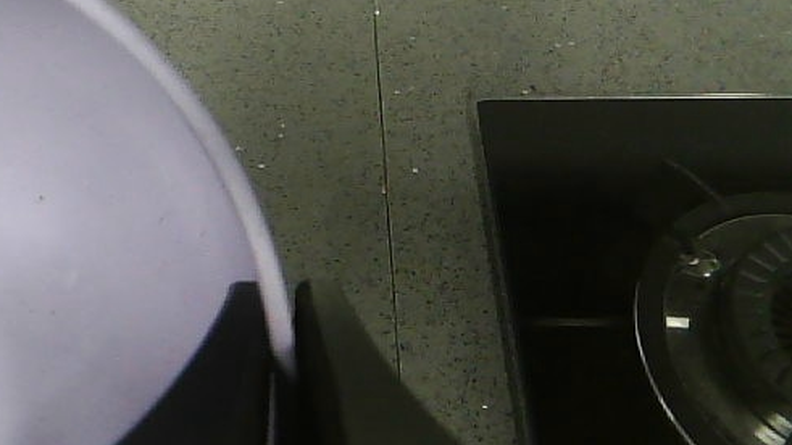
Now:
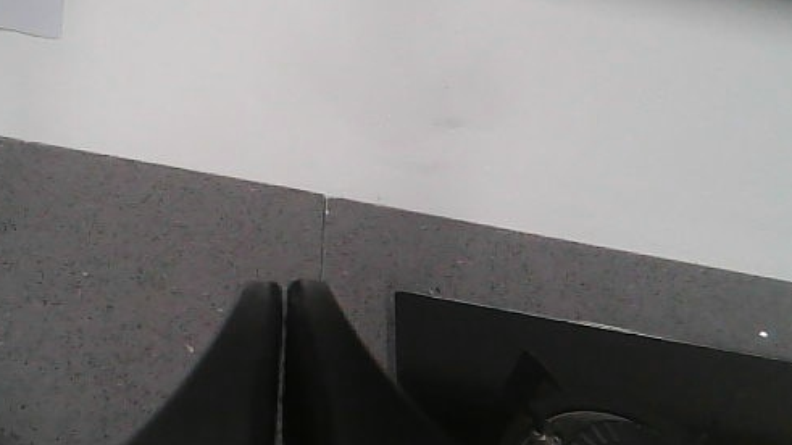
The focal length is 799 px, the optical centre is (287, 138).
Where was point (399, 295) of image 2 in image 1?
[483, 106]
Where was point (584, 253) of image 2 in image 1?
[721, 0]
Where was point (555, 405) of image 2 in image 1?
[707, 215]
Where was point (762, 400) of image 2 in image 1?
out of view
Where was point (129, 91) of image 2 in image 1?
out of view
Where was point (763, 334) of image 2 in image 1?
out of view
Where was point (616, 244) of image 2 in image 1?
out of view
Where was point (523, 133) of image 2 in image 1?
out of view
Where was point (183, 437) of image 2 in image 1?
on the gripper
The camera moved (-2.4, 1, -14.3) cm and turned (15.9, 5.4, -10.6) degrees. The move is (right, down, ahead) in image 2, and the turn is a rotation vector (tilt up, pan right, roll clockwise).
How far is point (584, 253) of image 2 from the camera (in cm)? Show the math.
Match in image 1: (721, 0)
Lens distortion: small
With the camera's turn undone = (721, 0) rotated by (-15.9, -5.4, 10.6) degrees = (626, 296)
Shift in y = 296 − 253 = 43 px
Pixels from centre = 296 − 138 = 158 px
Depth = (focal length × move down − pixels from centre × move ahead) ÷ shift = (799 × 1 − 158 × (-14.3)) ÷ 43 = (799 − (-2259.4)) ÷ 43 = 3058.4 ÷ 43 = 71.1 cm
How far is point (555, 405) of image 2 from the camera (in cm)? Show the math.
Match in image 1: (707, 215)
Lens distortion: small
With the camera's turn undone = (707, 215) rotated by (-15.9, -5.4, 10.6) degrees = (602, 516)
Shift in y = 516 − 405 = 111 px
Pixels from centre = 516 − 138 = 378 px
Depth = (focal length × move down − pixels from centre × move ahead) ÷ shift = (799 × 1 − 378 × (-14.3)) ÷ 111 = (799 − (-5405.4)) ÷ 111 = 6204.4 ÷ 111 = 55.9 cm
